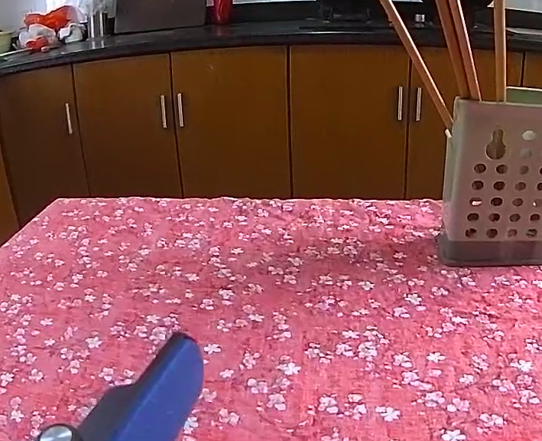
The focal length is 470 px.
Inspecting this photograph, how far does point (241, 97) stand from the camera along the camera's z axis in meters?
1.46

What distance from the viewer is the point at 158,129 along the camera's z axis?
5.025 ft

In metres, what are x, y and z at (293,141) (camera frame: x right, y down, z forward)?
(0.070, -0.253, 1.501)

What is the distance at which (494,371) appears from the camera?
0.26m

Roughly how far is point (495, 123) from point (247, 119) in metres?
1.23

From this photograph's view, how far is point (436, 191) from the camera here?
152.5 cm

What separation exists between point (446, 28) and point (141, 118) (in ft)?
4.52

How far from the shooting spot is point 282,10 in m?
1.84

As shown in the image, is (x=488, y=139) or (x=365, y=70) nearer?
(x=488, y=139)

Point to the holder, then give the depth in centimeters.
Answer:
(524,183), 33.5 centimeters

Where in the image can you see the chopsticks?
(446, 15)

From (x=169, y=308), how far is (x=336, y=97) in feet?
3.92

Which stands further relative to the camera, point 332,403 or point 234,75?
point 234,75

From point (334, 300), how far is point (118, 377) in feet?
0.56

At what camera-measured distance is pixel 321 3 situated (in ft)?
5.12

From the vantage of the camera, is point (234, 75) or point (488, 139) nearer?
point (488, 139)

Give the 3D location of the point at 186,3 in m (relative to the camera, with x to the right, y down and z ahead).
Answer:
(-0.401, -0.889, 1.818)

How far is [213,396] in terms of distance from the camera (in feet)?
0.88

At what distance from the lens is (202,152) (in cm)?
155.2
